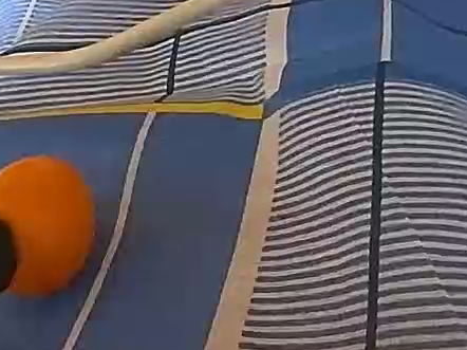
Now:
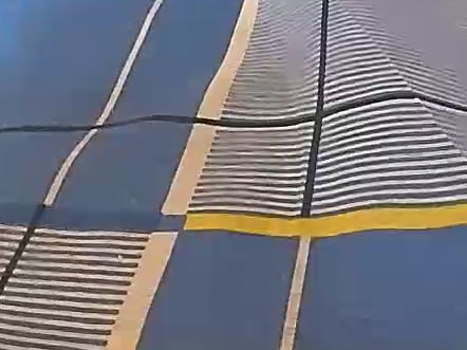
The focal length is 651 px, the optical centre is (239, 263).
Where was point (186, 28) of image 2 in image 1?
[169, 211]
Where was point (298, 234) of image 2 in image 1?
out of view
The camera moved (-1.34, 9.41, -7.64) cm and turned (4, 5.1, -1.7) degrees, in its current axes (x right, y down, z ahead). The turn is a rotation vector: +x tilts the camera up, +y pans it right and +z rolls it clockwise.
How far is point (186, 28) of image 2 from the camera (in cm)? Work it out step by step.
Same point in image 1: (169, 211)
Lens distortion: too large to triangulate
Depth: about 25.5 cm
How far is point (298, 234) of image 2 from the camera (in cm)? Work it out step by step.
Same point in image 1: out of view, so can't triangulate
Depth: about 16.6 cm
